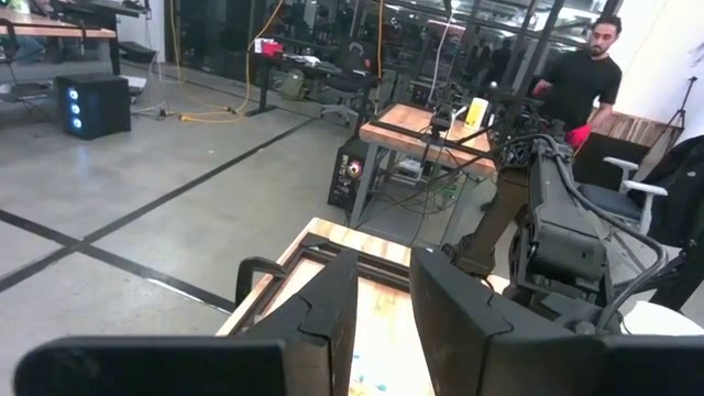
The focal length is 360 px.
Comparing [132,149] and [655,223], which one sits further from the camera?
[132,149]

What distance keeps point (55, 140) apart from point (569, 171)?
371.1 cm

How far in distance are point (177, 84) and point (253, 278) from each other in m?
5.147

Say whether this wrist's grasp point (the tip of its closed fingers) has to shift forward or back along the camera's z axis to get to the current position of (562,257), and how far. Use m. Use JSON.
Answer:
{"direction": "forward", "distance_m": 0.204}

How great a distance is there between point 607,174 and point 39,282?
158.62 inches

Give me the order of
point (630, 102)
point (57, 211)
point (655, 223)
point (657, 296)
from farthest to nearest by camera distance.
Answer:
point (630, 102)
point (655, 223)
point (57, 211)
point (657, 296)

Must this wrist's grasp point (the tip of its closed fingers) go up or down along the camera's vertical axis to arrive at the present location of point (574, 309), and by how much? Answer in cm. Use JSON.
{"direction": "down", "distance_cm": 6.6}

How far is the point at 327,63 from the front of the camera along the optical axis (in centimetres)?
457.4

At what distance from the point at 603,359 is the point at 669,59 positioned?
5.501 metres

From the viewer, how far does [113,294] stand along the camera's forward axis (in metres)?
1.685

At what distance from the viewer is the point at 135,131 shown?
3.412m

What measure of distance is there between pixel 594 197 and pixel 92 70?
4.412 metres

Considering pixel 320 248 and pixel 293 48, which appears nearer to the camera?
pixel 320 248

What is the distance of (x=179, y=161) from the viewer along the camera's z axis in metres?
3.051

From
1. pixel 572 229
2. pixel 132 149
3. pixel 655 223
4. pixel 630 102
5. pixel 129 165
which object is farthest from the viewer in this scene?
pixel 630 102

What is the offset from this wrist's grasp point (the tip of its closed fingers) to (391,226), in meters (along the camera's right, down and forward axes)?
(0.270, 0.169, 2.617)

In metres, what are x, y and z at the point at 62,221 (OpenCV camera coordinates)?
(-1.702, 0.118, 2.053)

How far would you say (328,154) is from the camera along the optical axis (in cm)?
391.5

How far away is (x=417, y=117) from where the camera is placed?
252.4 cm

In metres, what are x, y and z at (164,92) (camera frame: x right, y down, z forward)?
(-2.439, -1.393, 4.544)

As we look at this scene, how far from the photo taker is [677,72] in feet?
13.023

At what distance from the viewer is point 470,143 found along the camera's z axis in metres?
2.141

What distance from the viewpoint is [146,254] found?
1973 mm

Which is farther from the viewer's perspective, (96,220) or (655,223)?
(655,223)

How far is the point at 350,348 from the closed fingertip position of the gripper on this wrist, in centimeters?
3.3

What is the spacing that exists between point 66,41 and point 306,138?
2.336 m

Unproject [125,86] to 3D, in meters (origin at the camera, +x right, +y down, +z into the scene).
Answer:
(-2.067, -1.041, 3.193)
